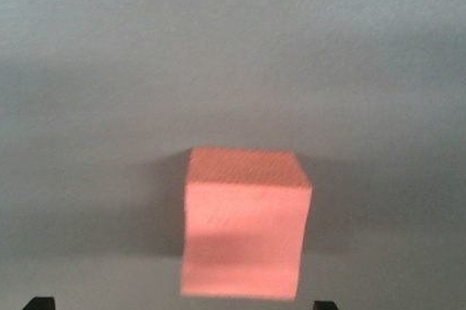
| width of the orange block at (247, 202) in scene | 6 cm |
| the orange block at (247, 202) z distance from camera | 20 cm |
| the orange block at (247, 202) length estimate | 8 cm |
